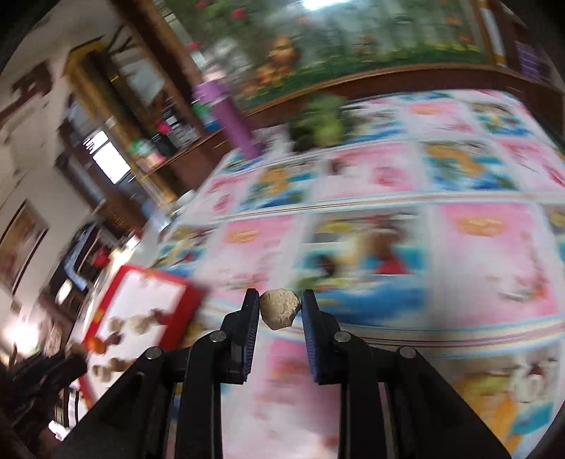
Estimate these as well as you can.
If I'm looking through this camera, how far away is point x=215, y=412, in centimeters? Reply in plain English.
It's 4.5 cm away.
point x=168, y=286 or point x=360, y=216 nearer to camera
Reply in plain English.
The closer one is point x=360, y=216.
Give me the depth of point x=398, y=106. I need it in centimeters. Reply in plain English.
Its depth is about 34.1 cm.
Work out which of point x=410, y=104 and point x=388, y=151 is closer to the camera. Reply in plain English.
Point x=388, y=151 is nearer.
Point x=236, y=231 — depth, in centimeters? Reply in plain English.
31.5 cm.
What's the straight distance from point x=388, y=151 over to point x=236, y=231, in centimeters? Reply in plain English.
roughly 25.6 cm
